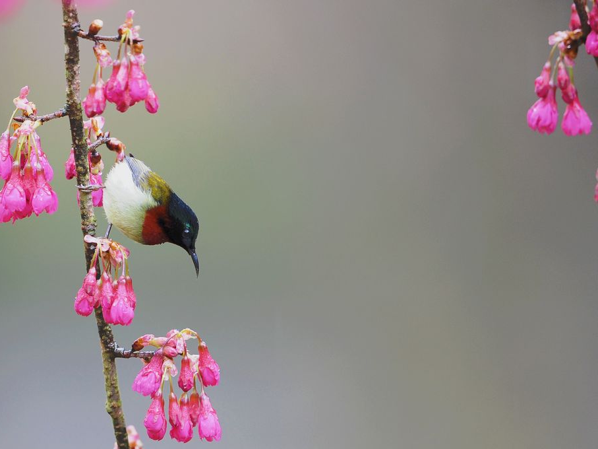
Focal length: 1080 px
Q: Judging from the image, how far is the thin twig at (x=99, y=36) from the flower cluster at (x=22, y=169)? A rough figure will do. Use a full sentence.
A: A straight line from the thin twig at (x=99, y=36) to the flower cluster at (x=22, y=169) would be 8 cm long.
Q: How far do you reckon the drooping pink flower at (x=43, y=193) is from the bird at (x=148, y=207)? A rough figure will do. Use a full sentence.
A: As the crow flies, the drooping pink flower at (x=43, y=193) to the bird at (x=148, y=207) is 12 cm.
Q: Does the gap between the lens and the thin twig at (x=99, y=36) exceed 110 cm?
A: no
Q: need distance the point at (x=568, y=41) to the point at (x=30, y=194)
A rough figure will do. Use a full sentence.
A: The segment joining the point at (x=568, y=41) and the point at (x=30, y=194) has a length of 30 cm.
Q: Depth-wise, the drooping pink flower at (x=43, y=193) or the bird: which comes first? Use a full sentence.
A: Of the drooping pink flower at (x=43, y=193) and the bird, nearest the camera position is the drooping pink flower.
